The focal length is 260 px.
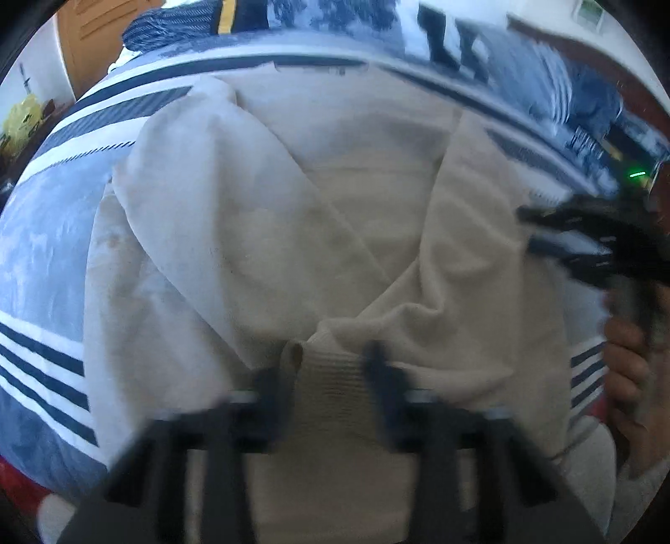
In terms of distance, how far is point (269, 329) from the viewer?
143mm

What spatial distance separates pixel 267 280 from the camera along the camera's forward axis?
156 millimetres

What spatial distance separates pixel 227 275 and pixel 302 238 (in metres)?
0.056

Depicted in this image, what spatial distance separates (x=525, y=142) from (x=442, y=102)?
24.2cm

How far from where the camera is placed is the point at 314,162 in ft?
0.671

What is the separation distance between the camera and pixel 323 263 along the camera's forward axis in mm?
169

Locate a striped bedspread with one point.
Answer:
(41,252)

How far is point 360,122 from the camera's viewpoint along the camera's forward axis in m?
0.236

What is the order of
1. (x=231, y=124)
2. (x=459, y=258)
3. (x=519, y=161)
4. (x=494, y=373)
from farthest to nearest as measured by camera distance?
1. (x=519, y=161)
2. (x=231, y=124)
3. (x=459, y=258)
4. (x=494, y=373)

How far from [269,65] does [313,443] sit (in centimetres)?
49.8

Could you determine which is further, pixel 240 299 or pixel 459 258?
pixel 459 258

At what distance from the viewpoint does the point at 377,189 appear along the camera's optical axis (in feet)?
0.663

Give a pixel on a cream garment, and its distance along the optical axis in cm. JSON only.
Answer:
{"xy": [335, 209], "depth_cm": 18.7}

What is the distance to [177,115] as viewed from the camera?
8.77 inches

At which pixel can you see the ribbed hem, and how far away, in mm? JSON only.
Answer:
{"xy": [330, 397], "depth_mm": 130}

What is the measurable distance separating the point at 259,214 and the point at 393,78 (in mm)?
351

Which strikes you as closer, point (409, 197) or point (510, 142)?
point (409, 197)

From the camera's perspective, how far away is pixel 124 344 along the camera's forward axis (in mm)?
123

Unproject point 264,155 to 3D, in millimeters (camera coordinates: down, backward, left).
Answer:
(-107, -198, 58)

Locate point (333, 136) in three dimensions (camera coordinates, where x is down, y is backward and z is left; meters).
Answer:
(-0.140, -0.222, -0.002)
